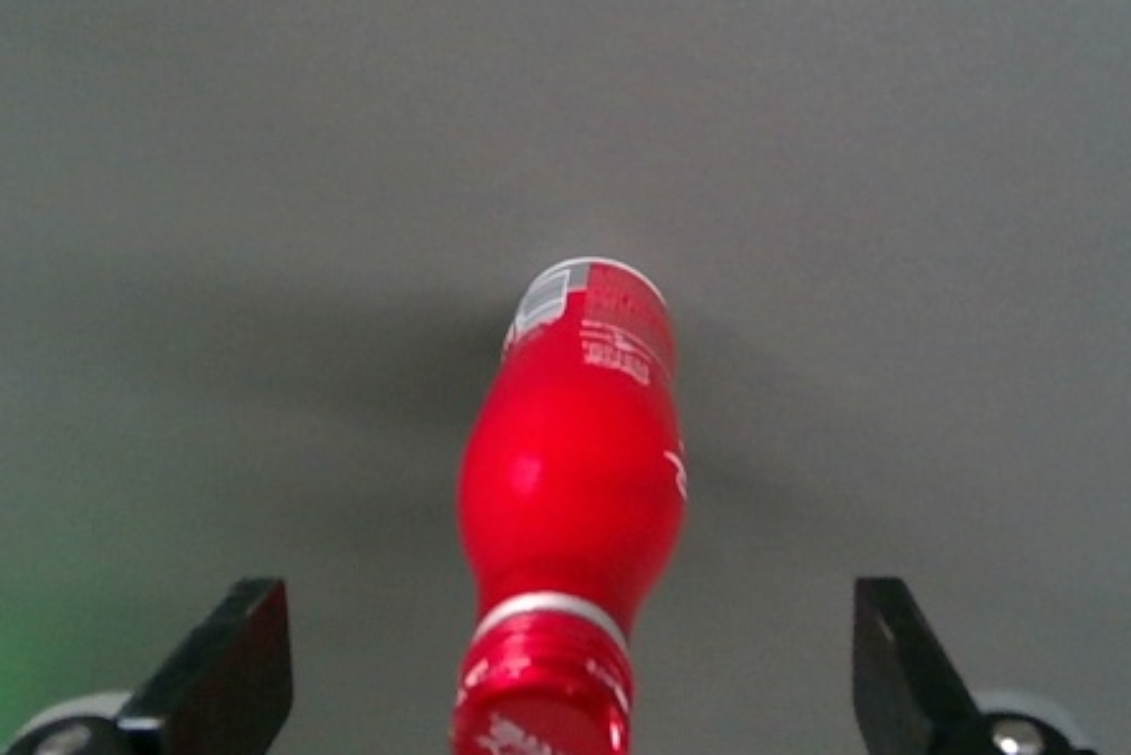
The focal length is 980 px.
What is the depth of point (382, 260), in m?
0.326
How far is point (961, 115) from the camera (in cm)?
31.6
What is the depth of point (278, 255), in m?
0.326
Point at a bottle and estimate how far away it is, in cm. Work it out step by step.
Pixel: (573, 489)
Opposite edges: (462, 533), (676, 538)
Span in the image = √((676 − 462)² + (538 − 533)²) = 214 px
Real span ≈ 4.5 cm
Depth = focal length × real span / span in the image = 980 × 4.5 / 214 = 20.6 cm
